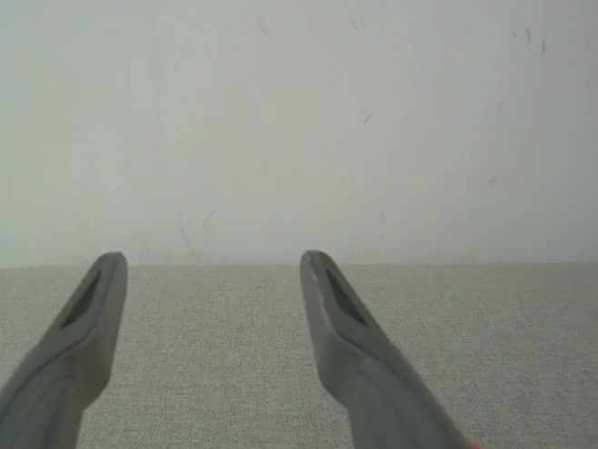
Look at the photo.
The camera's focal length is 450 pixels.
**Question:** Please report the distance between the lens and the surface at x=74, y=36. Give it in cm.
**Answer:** 47.9 cm.

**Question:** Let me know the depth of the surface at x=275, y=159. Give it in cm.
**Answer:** 56.0 cm.

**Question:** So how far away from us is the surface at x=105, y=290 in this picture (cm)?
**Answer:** 8.2 cm.

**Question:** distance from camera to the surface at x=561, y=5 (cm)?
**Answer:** 48.7 cm.

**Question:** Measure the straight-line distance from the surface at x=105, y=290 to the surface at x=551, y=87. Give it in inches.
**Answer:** 22.4 in.

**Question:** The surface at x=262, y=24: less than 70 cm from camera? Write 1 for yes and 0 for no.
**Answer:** 1

